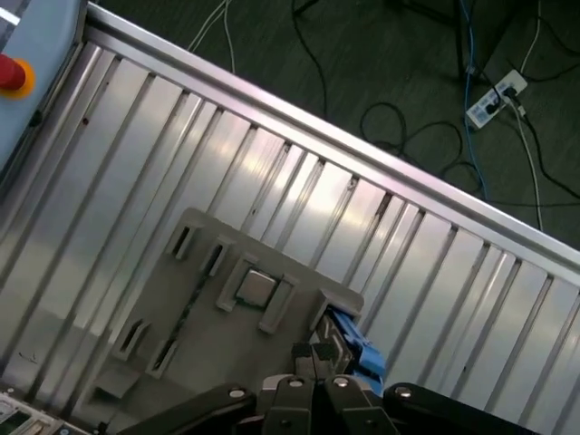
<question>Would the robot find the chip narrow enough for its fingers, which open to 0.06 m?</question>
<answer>yes</answer>
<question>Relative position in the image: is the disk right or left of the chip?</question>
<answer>right</answer>
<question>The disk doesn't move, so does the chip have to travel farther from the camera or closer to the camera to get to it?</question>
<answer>closer</answer>
